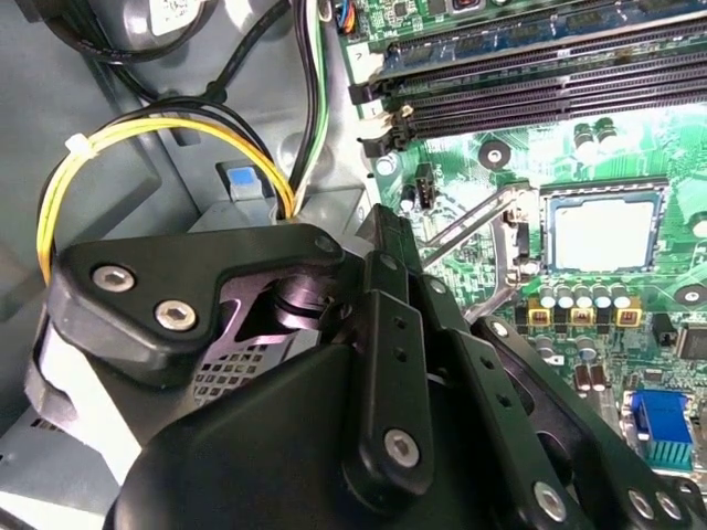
Query: please estimate depth for the small flat square silver chip at (x=597, y=234)
(Unit: cm) Leave out the unit.
Result: 17.0
Query: Answer this for the image: the point at (x=547, y=124) closer to the camera than the point at (x=69, y=473)? Return a boolean.
Result: False
Query: Order the point at (x=482, y=122) and the point at (x=484, y=267) by distance to the camera: which is closest?
Result: point at (x=482, y=122)
Query: I'd like to know the distance between the small flat square silver chip at (x=597, y=234) and the point at (x=69, y=473). (Unit: cm) Leave out the unit.
Result: 19.3
Query: What is the distance between the camera and the point at (x=138, y=33) (cm)? Leave out the unit.
Result: 18.5
Query: Give me the depth of the point at (x=440, y=73). (Unit: cm) Leave out the unit.
Result: 14.8
Query: Could you tell me how far apart the point at (x=547, y=124) and the point at (x=484, y=267) really are (cm)? Leave out the unit.
Result: 7.2
